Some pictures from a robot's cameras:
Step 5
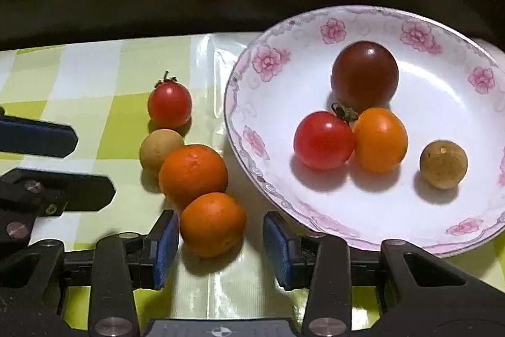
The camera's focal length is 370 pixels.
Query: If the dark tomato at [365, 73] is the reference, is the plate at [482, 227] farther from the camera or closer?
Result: closer
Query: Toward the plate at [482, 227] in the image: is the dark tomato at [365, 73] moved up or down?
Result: down
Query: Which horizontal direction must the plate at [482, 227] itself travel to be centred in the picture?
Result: left
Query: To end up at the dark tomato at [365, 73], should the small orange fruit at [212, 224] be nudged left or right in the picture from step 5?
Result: right
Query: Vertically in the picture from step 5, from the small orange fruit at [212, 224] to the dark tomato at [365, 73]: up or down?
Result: up
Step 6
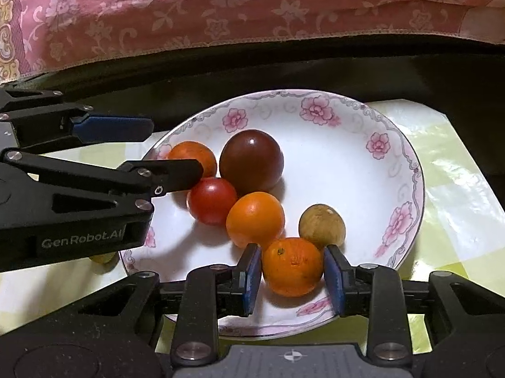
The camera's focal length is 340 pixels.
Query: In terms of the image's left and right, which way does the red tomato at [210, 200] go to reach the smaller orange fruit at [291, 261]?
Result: right
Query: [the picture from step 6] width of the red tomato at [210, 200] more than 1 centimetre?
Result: Yes.
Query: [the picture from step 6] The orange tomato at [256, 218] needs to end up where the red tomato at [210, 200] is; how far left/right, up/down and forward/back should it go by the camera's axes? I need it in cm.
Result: 2.7 to the left, 0.9 up, 1.1 forward
